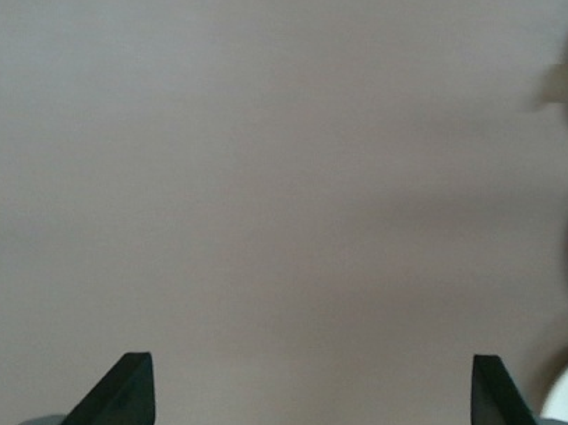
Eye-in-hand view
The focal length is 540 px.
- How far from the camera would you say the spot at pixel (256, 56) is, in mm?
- Roughly 540 mm.
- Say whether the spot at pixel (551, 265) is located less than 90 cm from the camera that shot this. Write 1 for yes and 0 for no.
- 1
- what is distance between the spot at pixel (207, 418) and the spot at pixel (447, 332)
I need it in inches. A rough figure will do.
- Roughly 11 in.
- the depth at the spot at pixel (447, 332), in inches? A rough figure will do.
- Roughly 24 in.
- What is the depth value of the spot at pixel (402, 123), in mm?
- Roughly 551 mm.
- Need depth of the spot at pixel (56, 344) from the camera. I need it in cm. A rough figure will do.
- Roughly 63 cm.
